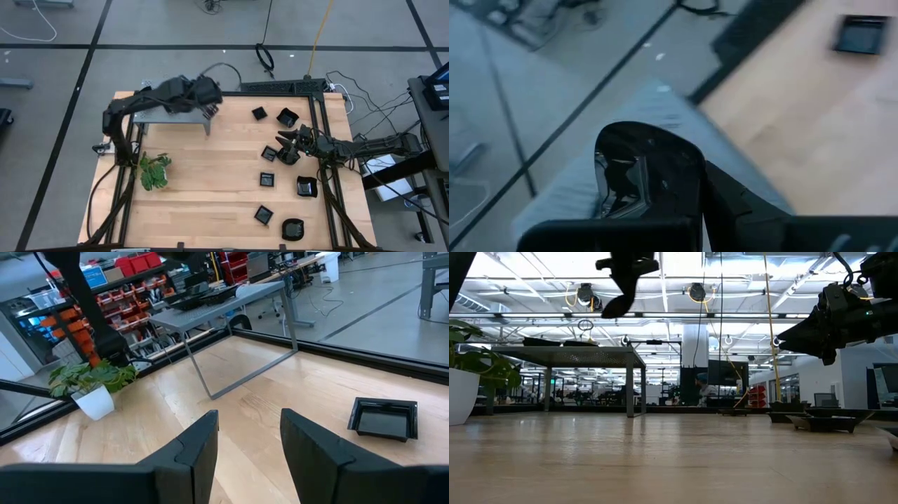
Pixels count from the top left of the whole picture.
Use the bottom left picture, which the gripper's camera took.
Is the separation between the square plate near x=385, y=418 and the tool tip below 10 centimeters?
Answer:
Nope
